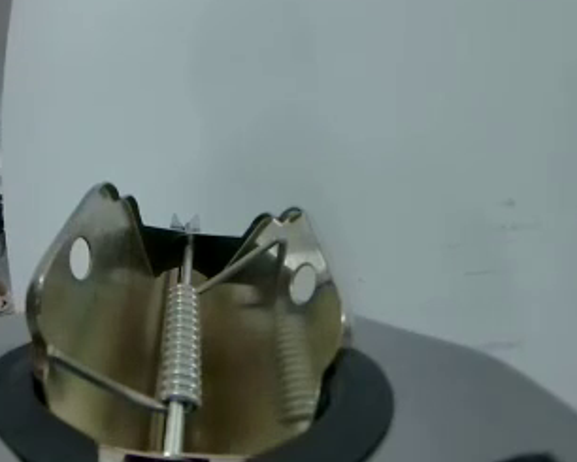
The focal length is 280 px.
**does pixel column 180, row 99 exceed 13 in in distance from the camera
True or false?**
true

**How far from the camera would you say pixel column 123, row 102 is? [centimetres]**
Pixel column 123, row 102 sits about 47.9 cm away.

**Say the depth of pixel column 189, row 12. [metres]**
Approximately 0.402 m.

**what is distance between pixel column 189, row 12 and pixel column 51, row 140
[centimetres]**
My estimate is 53.6 cm.

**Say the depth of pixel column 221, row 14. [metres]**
0.392 m, roughly.

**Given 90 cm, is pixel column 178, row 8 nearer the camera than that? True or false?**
true

